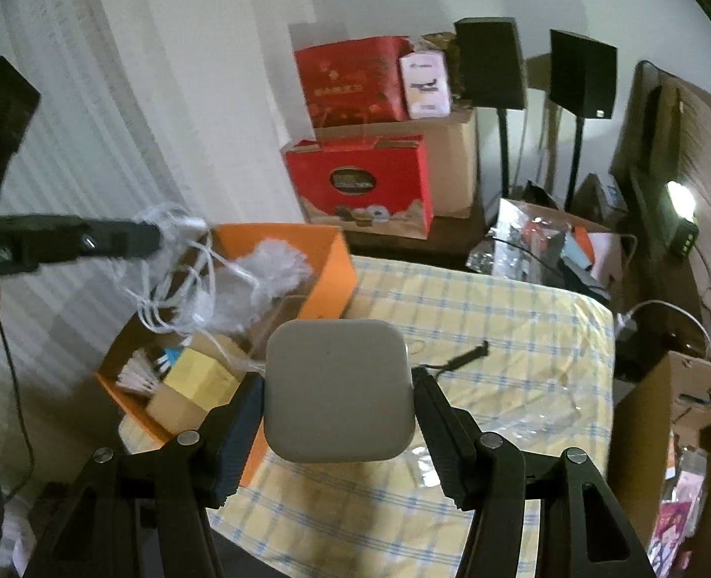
Q: Distance of the checked tablecloth at (498, 317) relative to the point at (228, 374)? (Unit: cm) A rough figure will do.
A: 32
Q: Determine whether the point at (228, 374) or the checked tablecloth at (498, 317) is closer to the camera.
A: point at (228, 374)
Q: Okay, the point at (420, 339) versus the point at (89, 311): which one's closer to the camera?
A: point at (420, 339)
Q: What's the depth to the point at (350, 302)? (Unit: cm) A rough figure will do.
A: 41
